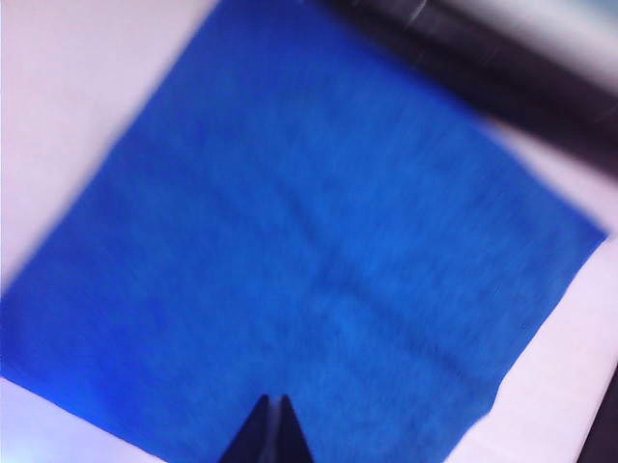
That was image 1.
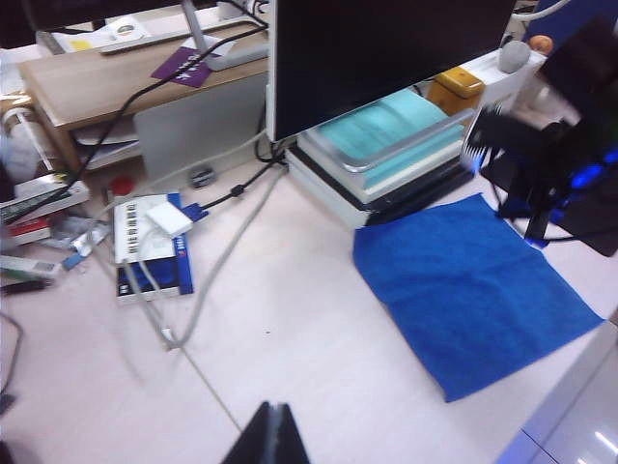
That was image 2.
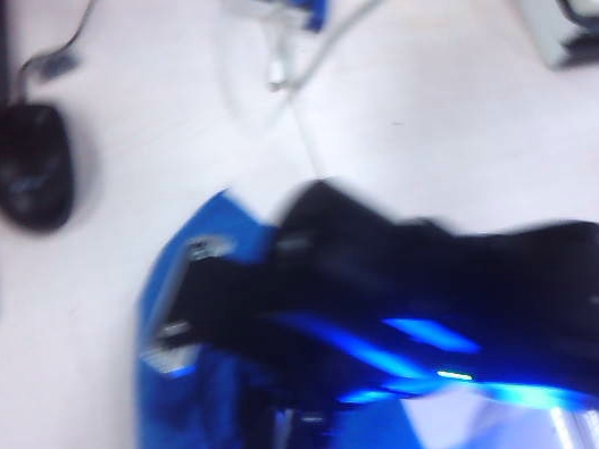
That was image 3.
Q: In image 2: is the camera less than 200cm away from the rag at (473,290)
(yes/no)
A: Yes.
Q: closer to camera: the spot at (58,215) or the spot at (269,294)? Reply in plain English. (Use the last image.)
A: Closer: the spot at (269,294)
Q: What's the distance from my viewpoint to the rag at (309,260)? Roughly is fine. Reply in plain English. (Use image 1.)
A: I'd estimate 28cm.
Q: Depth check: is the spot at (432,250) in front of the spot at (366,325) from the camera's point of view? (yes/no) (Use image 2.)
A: No.
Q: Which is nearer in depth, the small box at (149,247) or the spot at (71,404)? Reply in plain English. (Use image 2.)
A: The spot at (71,404) is in front.
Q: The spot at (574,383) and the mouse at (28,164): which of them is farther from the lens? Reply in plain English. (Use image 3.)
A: The mouse at (28,164), it's more distant.
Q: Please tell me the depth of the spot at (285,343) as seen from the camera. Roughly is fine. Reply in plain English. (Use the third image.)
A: The depth is 27cm.
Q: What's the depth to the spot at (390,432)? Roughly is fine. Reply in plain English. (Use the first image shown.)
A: Maybe 31cm.
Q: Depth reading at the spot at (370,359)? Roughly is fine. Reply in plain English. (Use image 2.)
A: About 58cm from the camera.
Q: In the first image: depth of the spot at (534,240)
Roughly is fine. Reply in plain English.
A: Maybe 31cm.
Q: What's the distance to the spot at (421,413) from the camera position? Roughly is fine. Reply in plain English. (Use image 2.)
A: The camera is 54cm from the spot at (421,413).
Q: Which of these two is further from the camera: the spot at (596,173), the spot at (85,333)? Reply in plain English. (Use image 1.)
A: Farther: the spot at (596,173)
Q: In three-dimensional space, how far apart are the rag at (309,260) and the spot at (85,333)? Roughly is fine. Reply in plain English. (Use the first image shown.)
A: Looks like 14cm.
